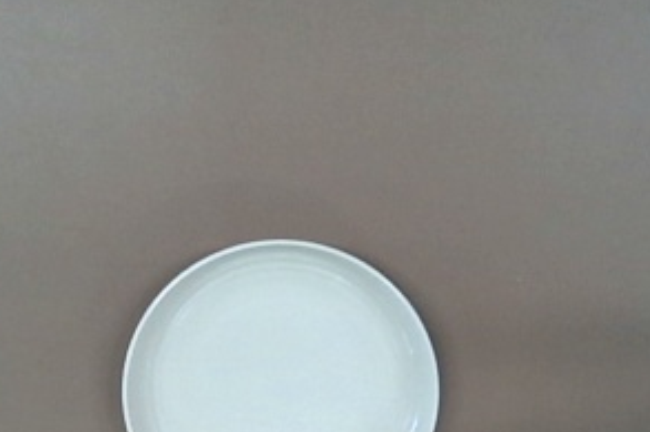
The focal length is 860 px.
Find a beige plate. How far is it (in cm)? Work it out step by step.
Pixel: (280, 393)
Endpoints: (120, 392), (440, 392)
Size in pixels = 440 - 120 = 320 px
Physical size: about 20.2 cm
Distance from the camera = focal length * physical size / size in pixels = 860 * 20.2 / 320 = 54.3 cm
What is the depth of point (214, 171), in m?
0.531
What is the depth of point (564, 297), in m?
0.550
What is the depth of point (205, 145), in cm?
52.7
